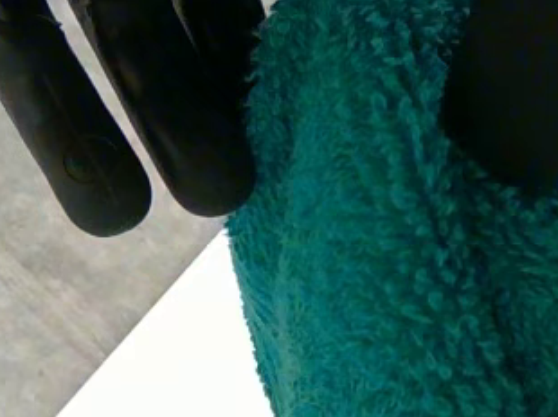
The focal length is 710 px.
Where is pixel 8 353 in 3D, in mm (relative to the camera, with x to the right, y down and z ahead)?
(-244, 131, 637)

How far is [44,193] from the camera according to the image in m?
0.667

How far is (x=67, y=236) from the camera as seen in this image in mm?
676

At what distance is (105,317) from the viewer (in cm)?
68.9

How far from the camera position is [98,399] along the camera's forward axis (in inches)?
24.24

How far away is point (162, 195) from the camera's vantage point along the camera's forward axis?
0.734 m

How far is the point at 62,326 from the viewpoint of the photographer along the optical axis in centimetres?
66.5

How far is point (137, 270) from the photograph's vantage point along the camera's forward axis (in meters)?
0.711

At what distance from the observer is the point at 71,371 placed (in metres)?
0.667

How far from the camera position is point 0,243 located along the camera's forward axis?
2.107 ft
